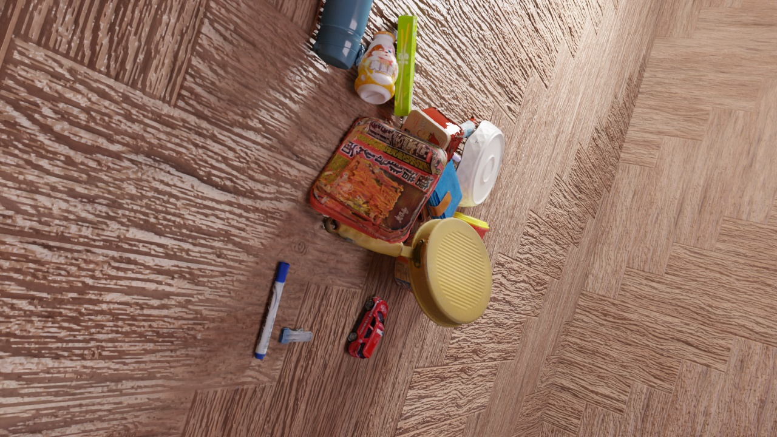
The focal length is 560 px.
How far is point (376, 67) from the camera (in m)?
0.83
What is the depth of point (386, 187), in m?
0.83
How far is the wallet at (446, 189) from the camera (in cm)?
110.7
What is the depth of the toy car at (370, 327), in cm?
104.7
